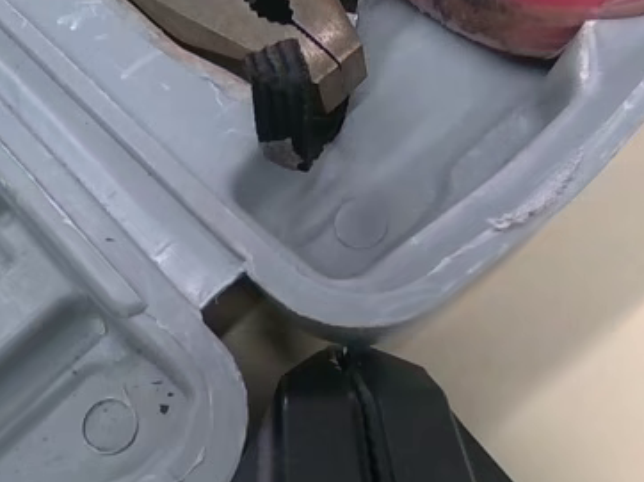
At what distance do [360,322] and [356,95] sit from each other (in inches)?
1.78

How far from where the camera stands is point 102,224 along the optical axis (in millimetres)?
93

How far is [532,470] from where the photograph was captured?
0.097m

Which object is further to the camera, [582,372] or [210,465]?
[582,372]

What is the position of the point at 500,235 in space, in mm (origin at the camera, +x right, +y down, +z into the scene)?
(22, -1, 88)

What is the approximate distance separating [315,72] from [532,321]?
4.8cm

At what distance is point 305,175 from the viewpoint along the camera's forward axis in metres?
0.109

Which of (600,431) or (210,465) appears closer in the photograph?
(210,465)

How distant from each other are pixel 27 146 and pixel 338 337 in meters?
0.053

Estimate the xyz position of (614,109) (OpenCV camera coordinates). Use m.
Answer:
(0.038, -0.017, 0.097)

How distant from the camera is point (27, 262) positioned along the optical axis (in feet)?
0.319

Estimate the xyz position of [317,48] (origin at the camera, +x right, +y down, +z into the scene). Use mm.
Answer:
(-1, -28, 106)

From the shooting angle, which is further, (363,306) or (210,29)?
(210,29)

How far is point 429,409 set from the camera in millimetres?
80

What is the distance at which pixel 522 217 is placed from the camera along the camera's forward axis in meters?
0.089

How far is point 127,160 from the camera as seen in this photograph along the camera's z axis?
99 mm

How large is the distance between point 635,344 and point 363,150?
0.049 metres

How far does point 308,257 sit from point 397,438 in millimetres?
37

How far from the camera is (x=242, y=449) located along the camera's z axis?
0.078m

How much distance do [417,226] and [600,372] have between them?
0.034m

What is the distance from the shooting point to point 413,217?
4.12 inches
